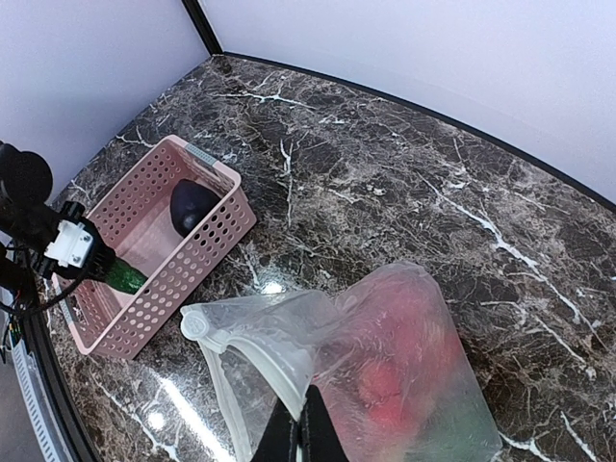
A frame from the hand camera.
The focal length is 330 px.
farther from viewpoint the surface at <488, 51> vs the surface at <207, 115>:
the surface at <207, 115>
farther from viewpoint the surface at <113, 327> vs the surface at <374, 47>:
the surface at <374, 47>
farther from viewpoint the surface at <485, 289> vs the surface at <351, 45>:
the surface at <351, 45>
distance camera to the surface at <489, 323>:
0.30 metres
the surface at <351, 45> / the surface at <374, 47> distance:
0.05 metres
